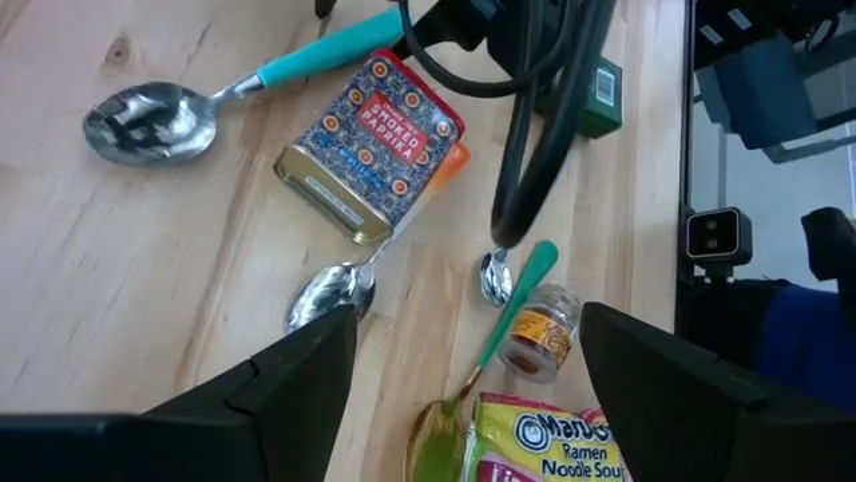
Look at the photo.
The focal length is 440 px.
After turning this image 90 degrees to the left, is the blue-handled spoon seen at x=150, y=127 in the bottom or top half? bottom
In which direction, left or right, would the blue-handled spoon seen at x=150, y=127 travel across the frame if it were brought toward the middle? right
